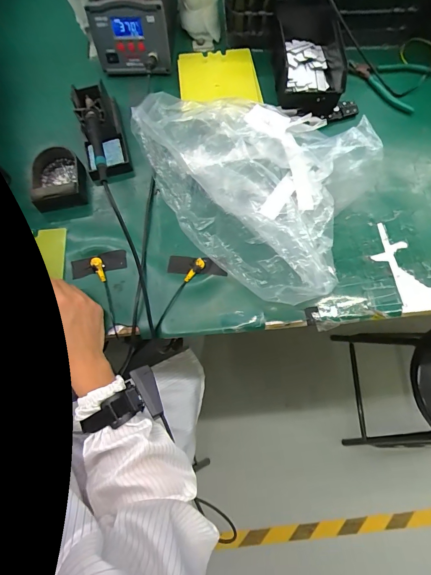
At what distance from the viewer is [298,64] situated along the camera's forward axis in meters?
0.572

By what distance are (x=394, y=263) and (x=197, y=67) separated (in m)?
0.502

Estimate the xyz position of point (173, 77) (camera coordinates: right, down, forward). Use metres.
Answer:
(-0.082, -0.413, 0.630)

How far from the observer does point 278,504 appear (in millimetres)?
1080

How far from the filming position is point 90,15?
0.576 metres

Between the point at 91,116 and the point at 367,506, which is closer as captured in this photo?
the point at 91,116

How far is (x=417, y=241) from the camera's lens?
0.497m

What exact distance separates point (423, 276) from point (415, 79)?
0.377 metres

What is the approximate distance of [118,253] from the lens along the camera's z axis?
493 millimetres

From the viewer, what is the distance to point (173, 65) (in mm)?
602

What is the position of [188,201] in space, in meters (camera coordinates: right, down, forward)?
(-0.042, -0.135, 0.502)

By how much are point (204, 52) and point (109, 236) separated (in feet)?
1.385

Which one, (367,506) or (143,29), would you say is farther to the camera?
(367,506)

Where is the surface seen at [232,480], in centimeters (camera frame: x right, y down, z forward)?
(5.7, 66.8, 110.7)

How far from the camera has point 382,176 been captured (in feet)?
1.697

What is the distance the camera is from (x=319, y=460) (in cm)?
111.7

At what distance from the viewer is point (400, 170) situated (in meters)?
0.531

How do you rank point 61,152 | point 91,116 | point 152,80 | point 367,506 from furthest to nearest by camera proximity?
point 367,506 → point 152,80 → point 61,152 → point 91,116

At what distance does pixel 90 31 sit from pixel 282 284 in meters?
0.639

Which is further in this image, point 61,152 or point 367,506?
point 367,506

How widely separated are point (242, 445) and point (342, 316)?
0.869 m

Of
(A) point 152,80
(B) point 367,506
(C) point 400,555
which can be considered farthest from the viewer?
(C) point 400,555

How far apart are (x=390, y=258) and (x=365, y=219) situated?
7.0cm
